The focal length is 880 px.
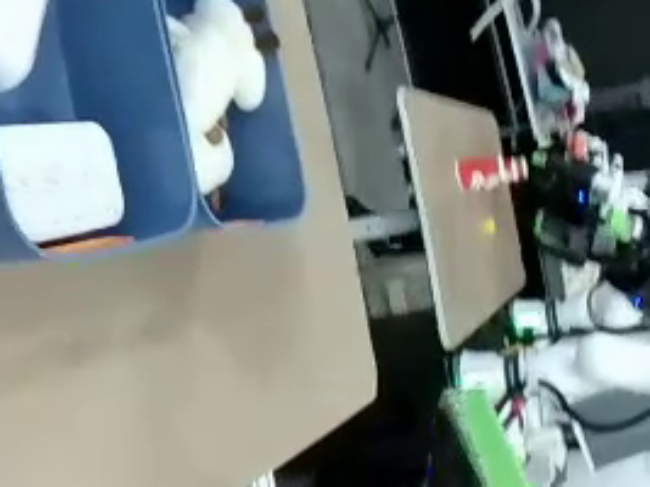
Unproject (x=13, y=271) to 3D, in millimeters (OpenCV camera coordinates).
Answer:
(-202, 20, 552)

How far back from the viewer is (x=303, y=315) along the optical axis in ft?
3.171

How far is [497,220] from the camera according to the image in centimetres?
271.1

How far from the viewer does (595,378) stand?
2.109 meters

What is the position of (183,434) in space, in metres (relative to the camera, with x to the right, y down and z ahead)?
(-0.113, 0.158, 0.708)

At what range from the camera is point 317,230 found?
1.052 meters

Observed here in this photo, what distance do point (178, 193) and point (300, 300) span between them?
0.386m

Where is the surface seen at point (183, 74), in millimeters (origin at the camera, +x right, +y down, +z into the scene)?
(-107, -130, 662)

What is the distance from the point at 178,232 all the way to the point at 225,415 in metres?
0.260

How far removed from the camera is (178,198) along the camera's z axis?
1.963ft

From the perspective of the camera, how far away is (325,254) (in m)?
1.061

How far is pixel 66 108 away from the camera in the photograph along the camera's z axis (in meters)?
0.615

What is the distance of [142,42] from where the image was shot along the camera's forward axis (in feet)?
1.953

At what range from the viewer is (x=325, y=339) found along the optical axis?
39.75 inches
